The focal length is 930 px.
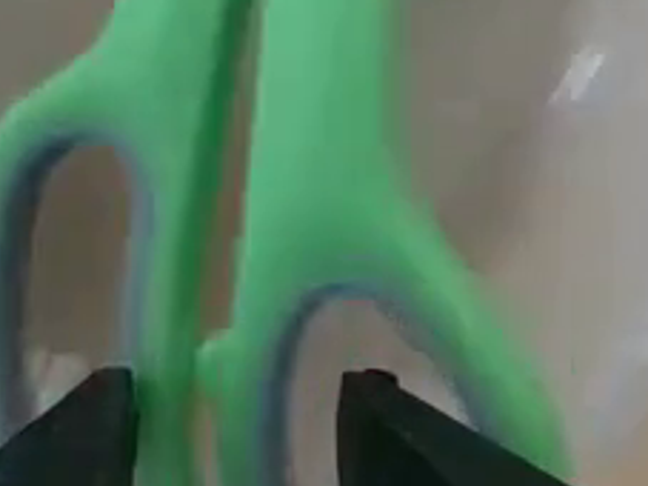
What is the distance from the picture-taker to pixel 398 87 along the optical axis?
13.1cm

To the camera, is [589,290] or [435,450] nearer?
[435,450]

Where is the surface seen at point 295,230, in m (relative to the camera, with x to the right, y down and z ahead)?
(-0.004, -0.001, 0.107)

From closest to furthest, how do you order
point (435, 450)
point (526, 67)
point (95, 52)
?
point (435, 450) → point (95, 52) → point (526, 67)

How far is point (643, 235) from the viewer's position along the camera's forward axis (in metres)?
0.148

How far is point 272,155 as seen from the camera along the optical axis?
0.349 feet

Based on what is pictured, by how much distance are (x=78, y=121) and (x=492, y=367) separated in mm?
56

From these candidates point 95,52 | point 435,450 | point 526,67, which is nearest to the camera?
point 435,450

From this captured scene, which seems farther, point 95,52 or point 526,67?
point 526,67

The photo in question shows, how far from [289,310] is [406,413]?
0.067 feet

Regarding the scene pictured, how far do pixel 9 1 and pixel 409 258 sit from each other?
6.0 cm

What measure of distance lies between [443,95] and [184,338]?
2.04 inches

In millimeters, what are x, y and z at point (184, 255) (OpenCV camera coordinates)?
(-17, 2, 109)

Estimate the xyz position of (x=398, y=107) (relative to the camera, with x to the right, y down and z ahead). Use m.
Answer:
(0.010, -0.019, 0.132)

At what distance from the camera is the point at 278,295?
0.108 meters

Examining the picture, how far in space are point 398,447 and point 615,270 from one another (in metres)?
0.072

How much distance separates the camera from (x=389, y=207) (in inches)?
4.28

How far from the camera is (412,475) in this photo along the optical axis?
0.274ft

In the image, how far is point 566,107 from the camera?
0.139 metres

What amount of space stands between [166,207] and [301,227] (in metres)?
0.016

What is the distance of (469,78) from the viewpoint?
5.29 inches

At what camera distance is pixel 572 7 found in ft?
0.447

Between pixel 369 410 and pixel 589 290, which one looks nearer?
pixel 369 410
